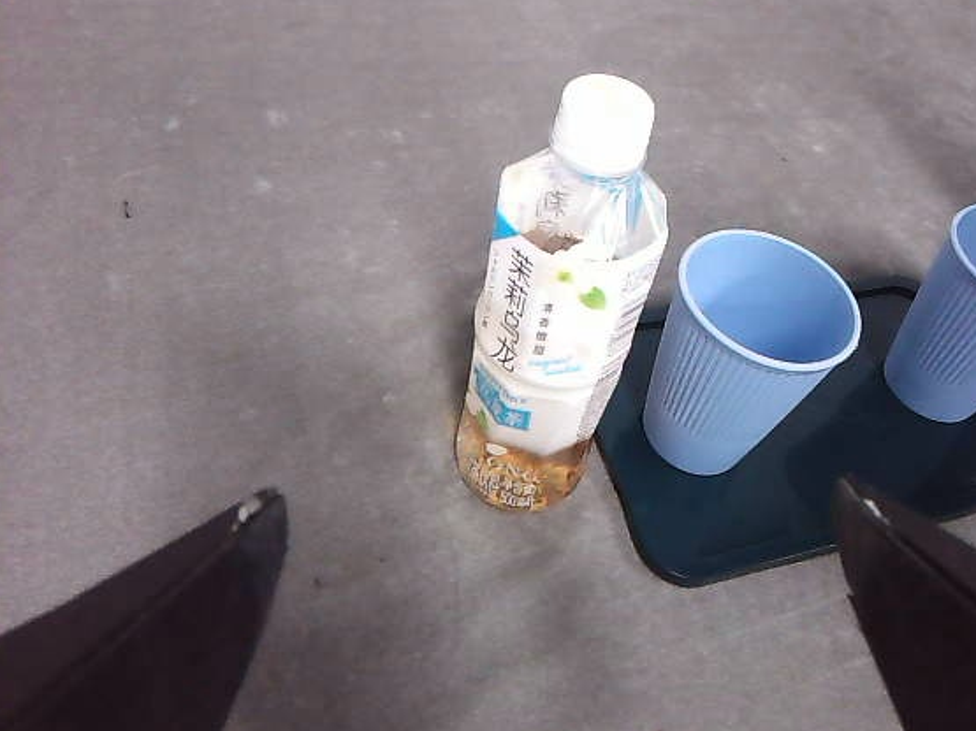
the tray at (778, 528)–the little pale amber tea at (558, 334) distance ... 183 millimeters.
front-most of the tray, the little pale amber tea ... The little pale amber tea.
object width the little pale amber tea ... 59 millimeters.
